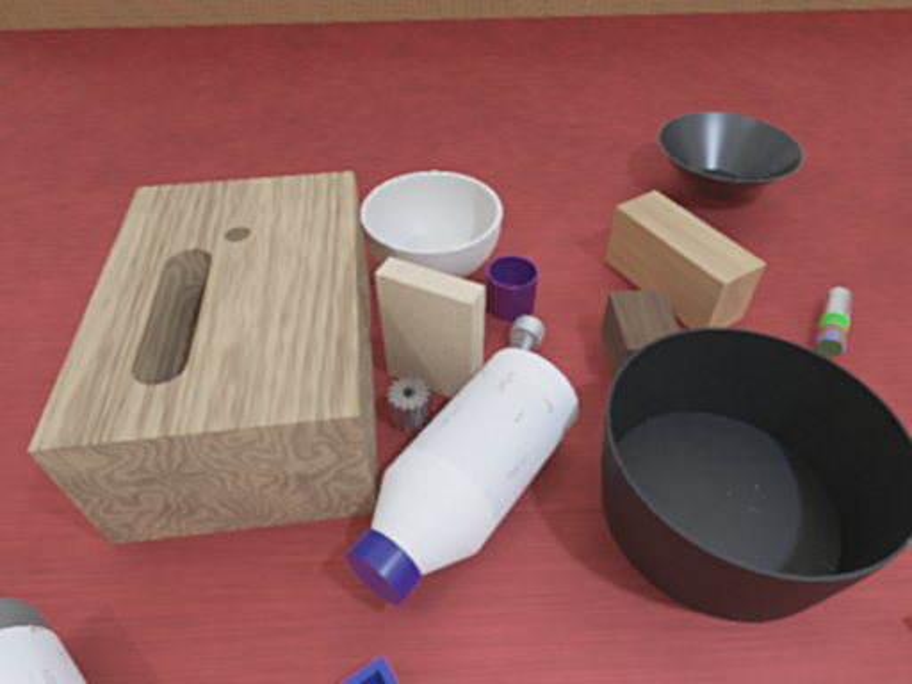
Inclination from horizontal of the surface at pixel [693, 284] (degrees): 90
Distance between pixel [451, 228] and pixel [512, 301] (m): 0.096
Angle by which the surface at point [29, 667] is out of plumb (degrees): 39
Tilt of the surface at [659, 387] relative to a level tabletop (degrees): 83
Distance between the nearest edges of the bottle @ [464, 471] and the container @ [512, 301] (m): 0.062
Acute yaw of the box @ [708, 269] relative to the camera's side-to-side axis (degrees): 59
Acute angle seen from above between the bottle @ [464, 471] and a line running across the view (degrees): 53
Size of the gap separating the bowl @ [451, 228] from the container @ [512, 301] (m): 0.007
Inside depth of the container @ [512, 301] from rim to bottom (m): 0.022
